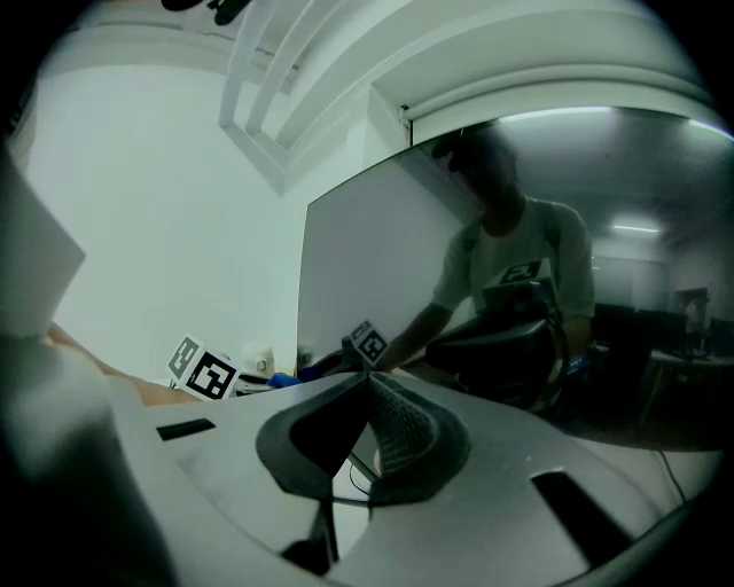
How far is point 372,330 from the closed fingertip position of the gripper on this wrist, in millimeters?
60

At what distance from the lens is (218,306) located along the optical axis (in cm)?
79.5

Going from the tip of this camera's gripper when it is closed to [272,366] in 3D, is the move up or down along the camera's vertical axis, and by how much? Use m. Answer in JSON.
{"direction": "down", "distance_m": 0.126}

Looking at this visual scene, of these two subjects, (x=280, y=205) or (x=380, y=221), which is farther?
(x=280, y=205)

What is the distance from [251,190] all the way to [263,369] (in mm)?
1110

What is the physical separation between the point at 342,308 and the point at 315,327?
0.251ft

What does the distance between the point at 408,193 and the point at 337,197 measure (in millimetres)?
115

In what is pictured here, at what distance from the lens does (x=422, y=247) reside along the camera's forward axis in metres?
0.13

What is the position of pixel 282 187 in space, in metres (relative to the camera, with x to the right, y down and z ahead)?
(-0.586, -0.708, 1.015)

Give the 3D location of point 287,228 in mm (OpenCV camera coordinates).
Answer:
(-475, -365, 932)

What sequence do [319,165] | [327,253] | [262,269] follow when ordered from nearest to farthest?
[327,253] → [319,165] → [262,269]

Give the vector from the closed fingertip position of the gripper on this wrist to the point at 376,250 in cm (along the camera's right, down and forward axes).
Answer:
(1.5, -9.1, 5.2)

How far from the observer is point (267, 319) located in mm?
1002

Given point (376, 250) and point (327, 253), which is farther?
point (327, 253)

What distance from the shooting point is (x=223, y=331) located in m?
0.81

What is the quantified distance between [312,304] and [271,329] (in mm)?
965

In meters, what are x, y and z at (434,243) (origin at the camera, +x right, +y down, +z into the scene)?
(0.048, -0.035, 0.120)

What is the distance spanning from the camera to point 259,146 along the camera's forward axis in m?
0.87

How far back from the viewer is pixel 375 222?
6.28 inches

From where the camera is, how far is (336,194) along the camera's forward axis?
0.698ft

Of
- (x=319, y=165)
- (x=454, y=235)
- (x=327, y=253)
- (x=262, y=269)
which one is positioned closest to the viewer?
(x=454, y=235)

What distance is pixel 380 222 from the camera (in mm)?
155

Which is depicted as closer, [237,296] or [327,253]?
[327,253]

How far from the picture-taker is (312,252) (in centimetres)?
25.9

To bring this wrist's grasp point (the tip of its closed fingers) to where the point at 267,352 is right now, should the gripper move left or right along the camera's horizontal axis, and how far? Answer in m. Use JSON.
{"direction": "left", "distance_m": 0.226}

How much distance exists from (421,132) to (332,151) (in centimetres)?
36.3

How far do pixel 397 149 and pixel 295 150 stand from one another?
2.601 feet
